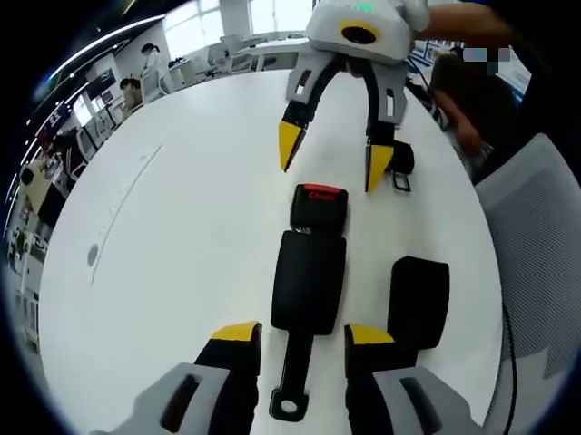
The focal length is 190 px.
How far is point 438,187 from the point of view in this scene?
208 millimetres

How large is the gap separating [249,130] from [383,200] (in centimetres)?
22.7

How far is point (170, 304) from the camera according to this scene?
15.1 cm

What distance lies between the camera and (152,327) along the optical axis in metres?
0.138

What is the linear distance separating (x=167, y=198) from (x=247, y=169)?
11.8cm

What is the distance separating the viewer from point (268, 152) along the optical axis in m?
0.238

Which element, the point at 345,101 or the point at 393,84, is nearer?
the point at 393,84

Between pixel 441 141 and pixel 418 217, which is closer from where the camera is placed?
pixel 418 217

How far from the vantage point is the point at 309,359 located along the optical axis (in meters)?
0.127

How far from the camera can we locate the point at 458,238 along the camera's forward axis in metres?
0.171

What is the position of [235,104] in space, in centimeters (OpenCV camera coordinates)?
(-13.3, -26.9, 32.6)

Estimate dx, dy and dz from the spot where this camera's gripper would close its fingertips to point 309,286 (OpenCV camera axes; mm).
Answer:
(4, -20, 14)

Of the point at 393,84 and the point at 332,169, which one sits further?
the point at 332,169

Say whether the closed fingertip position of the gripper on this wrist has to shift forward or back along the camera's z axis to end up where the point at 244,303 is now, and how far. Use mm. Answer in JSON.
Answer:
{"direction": "forward", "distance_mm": 38}

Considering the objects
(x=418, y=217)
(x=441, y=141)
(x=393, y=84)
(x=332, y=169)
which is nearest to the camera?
(x=393, y=84)

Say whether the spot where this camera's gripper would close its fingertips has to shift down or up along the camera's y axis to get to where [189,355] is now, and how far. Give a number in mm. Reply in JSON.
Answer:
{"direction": "down", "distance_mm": 56}

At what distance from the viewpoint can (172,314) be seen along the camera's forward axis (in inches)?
5.76

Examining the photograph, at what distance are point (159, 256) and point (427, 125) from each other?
1.665 feet

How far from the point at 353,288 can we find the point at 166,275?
18.7 cm

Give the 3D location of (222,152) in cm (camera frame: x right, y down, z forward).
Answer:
(-10.9, -11.4, 24.6)

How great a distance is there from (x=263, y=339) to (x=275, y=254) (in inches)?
3.03

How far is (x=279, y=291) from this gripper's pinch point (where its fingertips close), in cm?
2.8

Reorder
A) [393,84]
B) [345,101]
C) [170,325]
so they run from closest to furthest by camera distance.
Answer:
1. [393,84]
2. [170,325]
3. [345,101]

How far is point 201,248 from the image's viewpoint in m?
0.178

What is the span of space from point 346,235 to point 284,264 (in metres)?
0.073

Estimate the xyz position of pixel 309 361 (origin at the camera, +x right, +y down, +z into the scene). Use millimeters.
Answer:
(8, 103, 127)

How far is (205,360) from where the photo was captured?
0.201 feet
